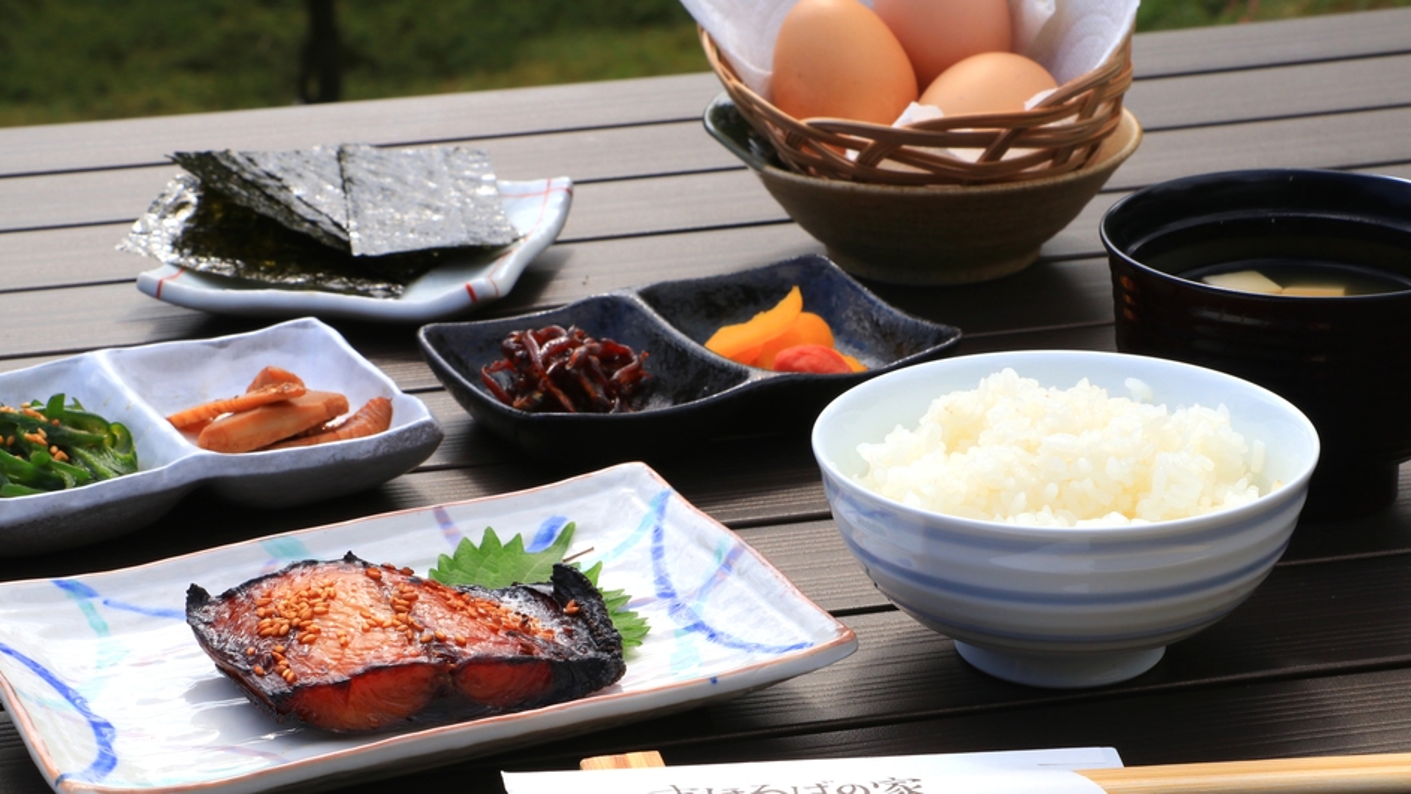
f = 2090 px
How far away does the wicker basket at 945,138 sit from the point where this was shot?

Around 65.8cm.

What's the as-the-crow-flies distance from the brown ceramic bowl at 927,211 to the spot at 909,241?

Around 1.8cm.

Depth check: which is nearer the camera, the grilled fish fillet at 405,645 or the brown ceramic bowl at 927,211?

The grilled fish fillet.

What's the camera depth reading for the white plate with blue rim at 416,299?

Around 70.6cm.

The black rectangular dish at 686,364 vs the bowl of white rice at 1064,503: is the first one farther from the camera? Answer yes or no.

Yes.

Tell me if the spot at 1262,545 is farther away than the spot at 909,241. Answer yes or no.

No.

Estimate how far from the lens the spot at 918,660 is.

Around 50.2cm.

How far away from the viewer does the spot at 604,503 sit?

Around 55.9cm.

